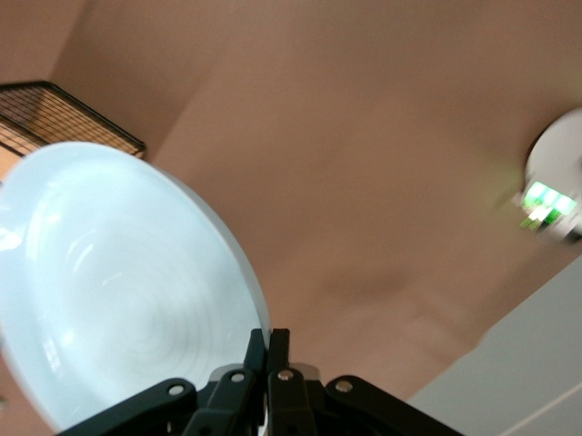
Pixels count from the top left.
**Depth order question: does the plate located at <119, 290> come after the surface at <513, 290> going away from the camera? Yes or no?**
no

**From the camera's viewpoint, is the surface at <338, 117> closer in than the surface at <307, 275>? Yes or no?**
yes

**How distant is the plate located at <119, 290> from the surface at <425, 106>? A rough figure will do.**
0.50 m

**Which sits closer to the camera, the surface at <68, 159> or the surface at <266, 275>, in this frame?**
the surface at <68, 159>

